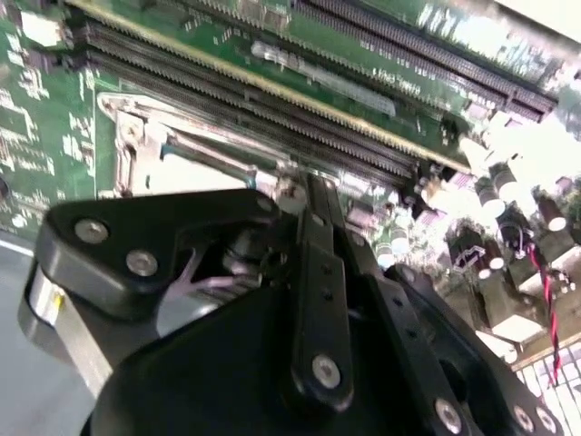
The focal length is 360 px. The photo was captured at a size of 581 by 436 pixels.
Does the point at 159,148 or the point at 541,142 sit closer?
the point at 541,142

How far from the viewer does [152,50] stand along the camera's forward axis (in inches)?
5.06

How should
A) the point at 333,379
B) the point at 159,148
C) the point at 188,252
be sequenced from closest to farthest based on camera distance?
the point at 333,379
the point at 188,252
the point at 159,148

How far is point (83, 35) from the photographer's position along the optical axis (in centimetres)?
12.4

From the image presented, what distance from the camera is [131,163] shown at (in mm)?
160

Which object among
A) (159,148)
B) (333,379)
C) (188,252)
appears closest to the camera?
(333,379)

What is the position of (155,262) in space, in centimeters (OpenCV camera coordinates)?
(-2.7, 0.9, 7.2)

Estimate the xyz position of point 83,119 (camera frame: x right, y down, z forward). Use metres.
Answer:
(-0.089, -0.042, 0.155)

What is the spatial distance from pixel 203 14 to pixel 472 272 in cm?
16.3

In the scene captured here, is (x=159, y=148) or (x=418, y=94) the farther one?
(x=159, y=148)

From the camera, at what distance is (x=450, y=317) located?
103 millimetres

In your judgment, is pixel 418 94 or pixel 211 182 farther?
pixel 211 182

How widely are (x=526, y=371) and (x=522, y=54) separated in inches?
5.28

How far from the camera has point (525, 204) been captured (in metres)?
0.148

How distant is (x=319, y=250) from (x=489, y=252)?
0.102 meters

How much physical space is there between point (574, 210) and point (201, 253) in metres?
0.147

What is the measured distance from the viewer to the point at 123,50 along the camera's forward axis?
0.129 meters

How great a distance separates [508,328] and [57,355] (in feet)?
0.559

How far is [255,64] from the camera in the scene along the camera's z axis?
10.2 centimetres

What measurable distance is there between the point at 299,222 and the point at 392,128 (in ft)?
0.132

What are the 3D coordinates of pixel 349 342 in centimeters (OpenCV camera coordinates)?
(1.2, 2.5, 7.0)

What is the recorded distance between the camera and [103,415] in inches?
1.96

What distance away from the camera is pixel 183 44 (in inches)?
3.74
